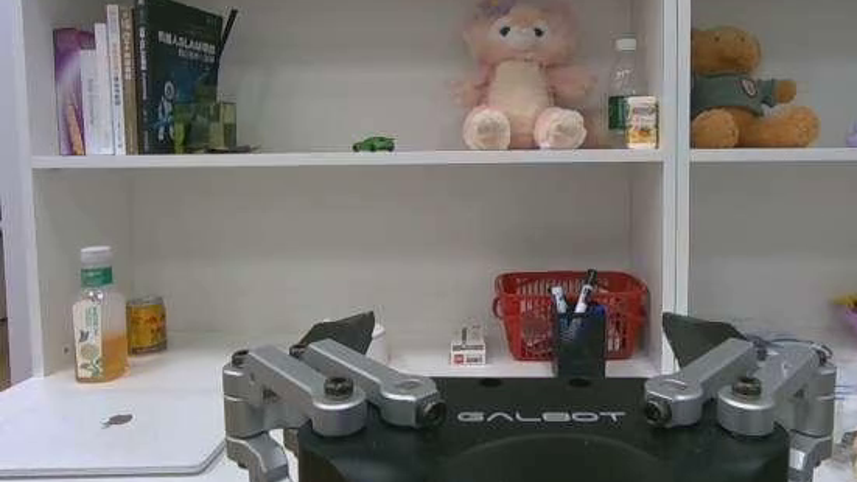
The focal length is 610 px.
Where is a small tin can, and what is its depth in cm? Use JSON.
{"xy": [148, 325], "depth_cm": 103.9}
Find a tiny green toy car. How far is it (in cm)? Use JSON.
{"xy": [370, 143], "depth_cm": 99.1}
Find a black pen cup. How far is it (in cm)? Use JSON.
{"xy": [579, 341], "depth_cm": 89.6}
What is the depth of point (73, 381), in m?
0.931
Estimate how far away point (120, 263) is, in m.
1.139
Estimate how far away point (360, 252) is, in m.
1.167
